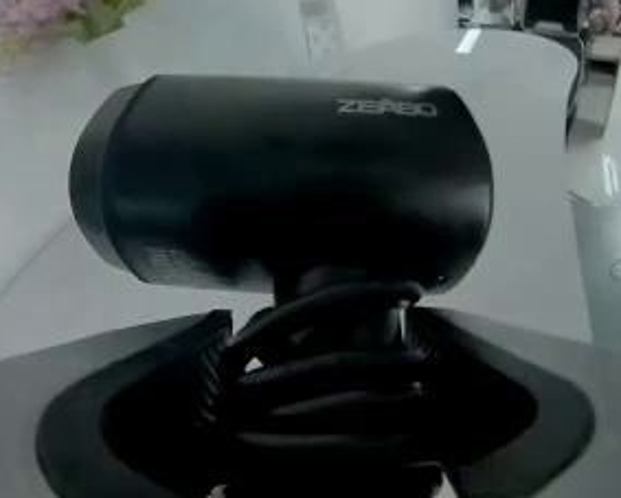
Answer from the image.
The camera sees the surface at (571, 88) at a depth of 36 cm.
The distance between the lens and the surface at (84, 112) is 36 cm.
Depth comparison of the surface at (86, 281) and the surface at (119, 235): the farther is the surface at (86, 281).
